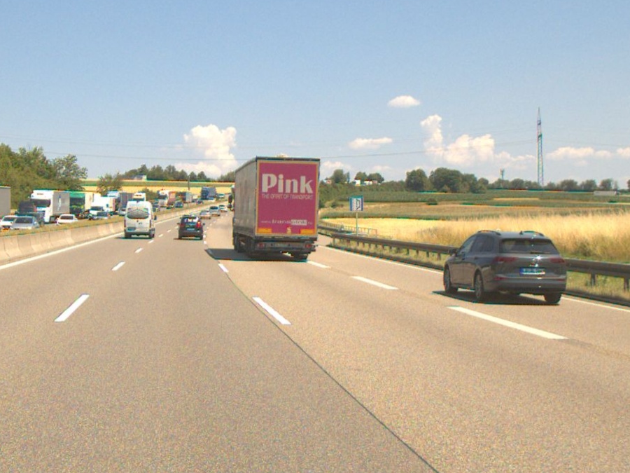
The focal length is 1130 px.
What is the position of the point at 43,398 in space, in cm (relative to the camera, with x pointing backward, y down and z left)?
(-964, 134, 235)

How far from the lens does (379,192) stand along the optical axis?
70746 millimetres

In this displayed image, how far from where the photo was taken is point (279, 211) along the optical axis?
44.4 metres

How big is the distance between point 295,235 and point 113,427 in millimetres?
36034

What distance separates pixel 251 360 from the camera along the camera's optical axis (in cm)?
1292

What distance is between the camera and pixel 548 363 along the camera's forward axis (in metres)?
13.4

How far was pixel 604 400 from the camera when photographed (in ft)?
35.0

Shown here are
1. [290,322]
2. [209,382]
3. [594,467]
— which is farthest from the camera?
[290,322]

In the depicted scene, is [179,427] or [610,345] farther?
[610,345]

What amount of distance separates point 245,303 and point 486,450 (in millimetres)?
13936

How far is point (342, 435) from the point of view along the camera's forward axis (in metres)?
8.54

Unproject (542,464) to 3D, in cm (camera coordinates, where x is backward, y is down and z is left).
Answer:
(-768, 143, -148)

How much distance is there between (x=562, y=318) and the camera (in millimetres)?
20038

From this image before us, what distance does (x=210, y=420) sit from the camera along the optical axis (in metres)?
8.89

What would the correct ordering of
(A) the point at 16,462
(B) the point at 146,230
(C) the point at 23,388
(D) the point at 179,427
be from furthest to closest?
(B) the point at 146,230 → (C) the point at 23,388 → (D) the point at 179,427 → (A) the point at 16,462

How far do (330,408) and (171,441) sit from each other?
6.71 feet

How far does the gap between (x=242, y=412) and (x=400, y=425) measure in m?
1.32

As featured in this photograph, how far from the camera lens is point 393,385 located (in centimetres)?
1119

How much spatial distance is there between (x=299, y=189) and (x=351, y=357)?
3124cm

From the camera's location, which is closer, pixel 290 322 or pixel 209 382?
pixel 209 382

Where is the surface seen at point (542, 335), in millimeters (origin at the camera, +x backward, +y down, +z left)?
(-16911, 1366, -3271)

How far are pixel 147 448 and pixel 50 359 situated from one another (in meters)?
5.14
